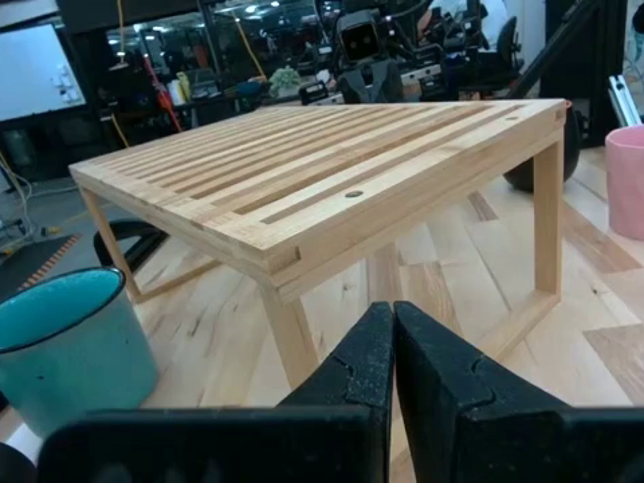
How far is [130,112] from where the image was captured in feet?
11.613

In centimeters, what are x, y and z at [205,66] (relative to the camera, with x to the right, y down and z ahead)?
(-93.9, -142.3, 359.7)

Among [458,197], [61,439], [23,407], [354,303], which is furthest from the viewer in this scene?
[354,303]

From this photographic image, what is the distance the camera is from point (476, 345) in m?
0.320

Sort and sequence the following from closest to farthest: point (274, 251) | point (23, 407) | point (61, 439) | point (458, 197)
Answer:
point (61, 439) < point (274, 251) < point (458, 197) < point (23, 407)

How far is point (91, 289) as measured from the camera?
14.93 inches

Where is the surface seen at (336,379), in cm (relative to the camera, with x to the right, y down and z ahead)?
(0.2, 2.1, 6.6)

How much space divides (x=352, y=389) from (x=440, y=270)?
38.7cm

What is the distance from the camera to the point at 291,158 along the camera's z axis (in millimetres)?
301

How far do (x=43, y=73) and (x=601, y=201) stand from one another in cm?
443.8

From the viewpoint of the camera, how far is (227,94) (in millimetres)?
3506

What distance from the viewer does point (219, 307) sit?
0.476m

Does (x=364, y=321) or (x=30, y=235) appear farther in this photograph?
(x=30, y=235)

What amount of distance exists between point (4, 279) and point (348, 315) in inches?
114.67

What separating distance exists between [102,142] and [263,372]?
428.9 centimetres

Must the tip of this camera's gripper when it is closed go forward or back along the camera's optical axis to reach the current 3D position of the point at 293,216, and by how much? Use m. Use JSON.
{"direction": "forward", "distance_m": 0.094}

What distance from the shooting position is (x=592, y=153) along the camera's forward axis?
65.9 centimetres

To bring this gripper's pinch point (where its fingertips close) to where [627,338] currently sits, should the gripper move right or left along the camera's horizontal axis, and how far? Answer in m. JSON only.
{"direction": "right", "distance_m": 0.203}

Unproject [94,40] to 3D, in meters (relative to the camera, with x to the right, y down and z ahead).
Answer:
(-1.854, -1.639, 3.659)

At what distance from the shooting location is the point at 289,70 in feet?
6.414

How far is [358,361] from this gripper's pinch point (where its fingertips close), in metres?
0.038

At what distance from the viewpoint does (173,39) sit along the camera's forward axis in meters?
3.560

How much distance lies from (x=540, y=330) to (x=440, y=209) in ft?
0.507

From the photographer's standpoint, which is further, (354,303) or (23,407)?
(354,303)

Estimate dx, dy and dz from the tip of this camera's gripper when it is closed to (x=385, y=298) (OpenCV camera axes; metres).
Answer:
(0.044, 0.034, 0.301)

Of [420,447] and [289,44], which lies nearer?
[420,447]

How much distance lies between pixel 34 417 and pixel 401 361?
34.4 centimetres
